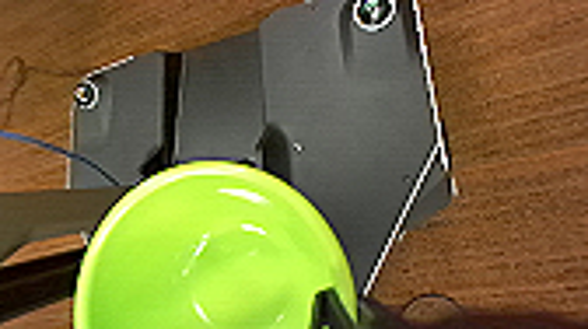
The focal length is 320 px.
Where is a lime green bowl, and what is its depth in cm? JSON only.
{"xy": [211, 253], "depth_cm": 16.9}
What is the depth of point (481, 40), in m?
0.449
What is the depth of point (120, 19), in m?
0.824
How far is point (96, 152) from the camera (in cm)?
58.8
